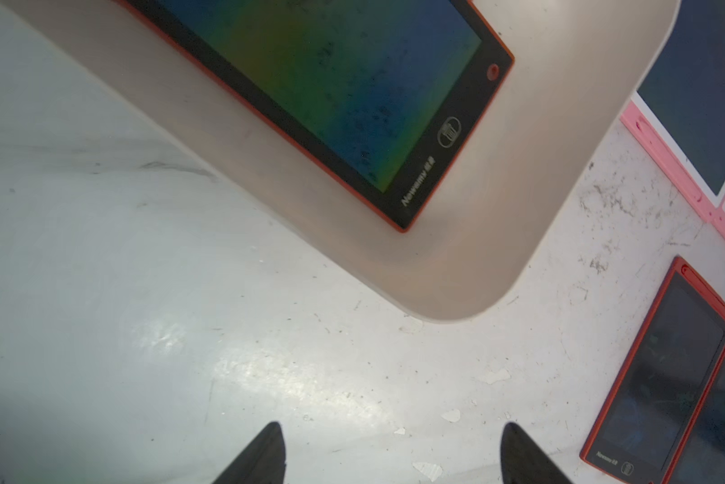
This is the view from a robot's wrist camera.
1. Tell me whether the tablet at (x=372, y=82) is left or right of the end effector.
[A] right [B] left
B
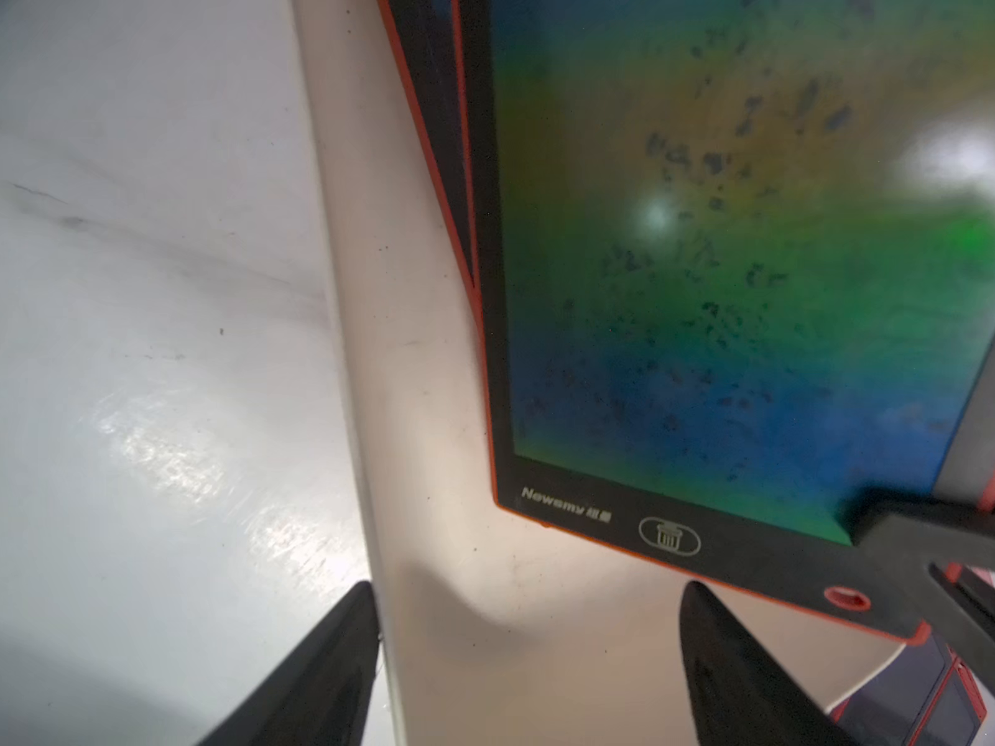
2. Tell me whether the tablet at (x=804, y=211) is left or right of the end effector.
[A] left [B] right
B
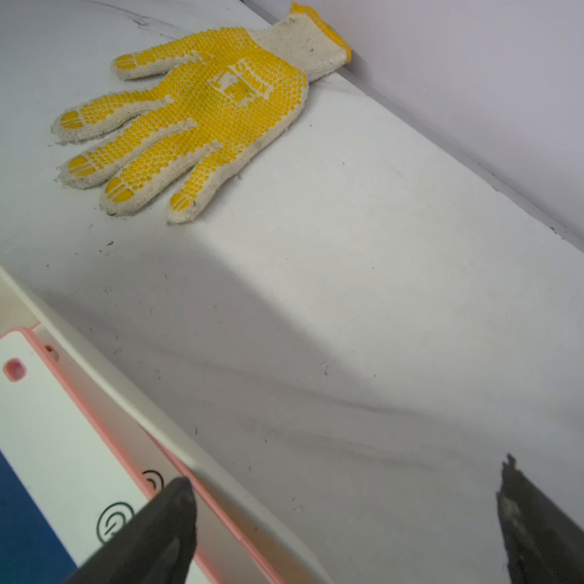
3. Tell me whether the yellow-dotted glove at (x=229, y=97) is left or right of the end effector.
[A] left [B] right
A
